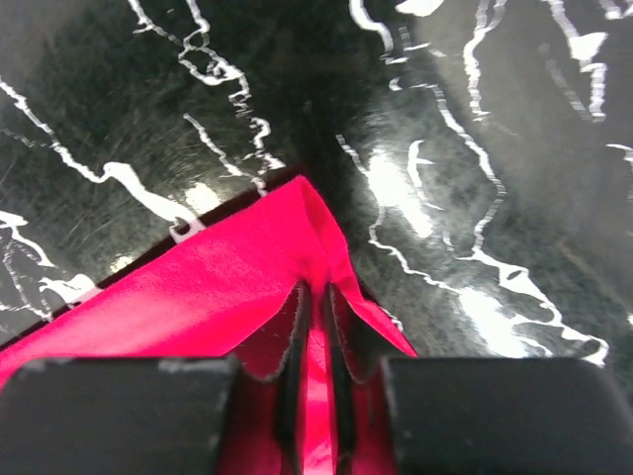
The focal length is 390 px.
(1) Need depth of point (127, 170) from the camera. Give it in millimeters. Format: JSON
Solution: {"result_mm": 130}
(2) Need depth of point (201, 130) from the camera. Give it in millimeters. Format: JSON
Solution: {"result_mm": 124}
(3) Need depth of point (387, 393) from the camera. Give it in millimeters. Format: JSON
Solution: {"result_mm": 42}
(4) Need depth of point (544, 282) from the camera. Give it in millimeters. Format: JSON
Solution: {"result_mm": 157}
